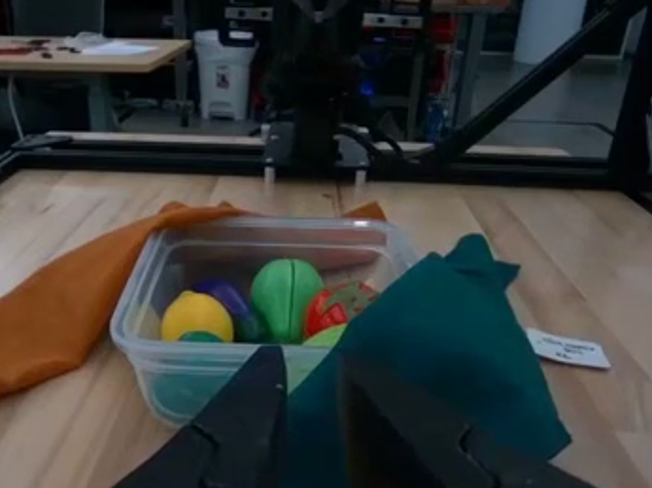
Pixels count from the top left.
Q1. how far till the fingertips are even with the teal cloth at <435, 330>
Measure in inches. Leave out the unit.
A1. 6.4

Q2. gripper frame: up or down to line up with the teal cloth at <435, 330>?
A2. down

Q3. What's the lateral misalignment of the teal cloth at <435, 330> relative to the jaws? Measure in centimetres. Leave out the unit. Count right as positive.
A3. +7.2

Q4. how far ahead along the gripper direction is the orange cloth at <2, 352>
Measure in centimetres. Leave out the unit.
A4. 24.8

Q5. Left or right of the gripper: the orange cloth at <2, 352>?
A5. left

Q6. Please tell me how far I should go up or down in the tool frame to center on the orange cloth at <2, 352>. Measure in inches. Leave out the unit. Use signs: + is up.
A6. -4.8

